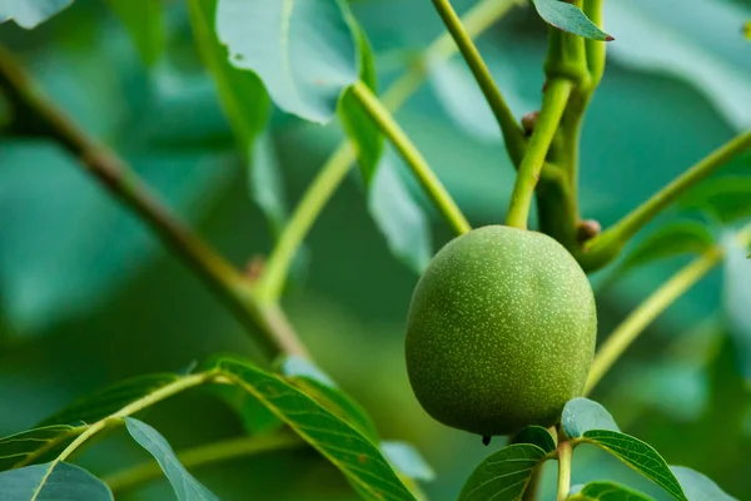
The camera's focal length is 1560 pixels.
Out of the green walnut fruit at [501, 331] and pixel [715, 75], which one is the farther away?
Answer: pixel [715, 75]
how far between the green leaf at [359, 118] and the green stem at [205, 459]
Answer: 107 millimeters
How far do you reckon the green walnut fruit at [501, 331] is from pixel [71, 199]?
Answer: 297 millimeters
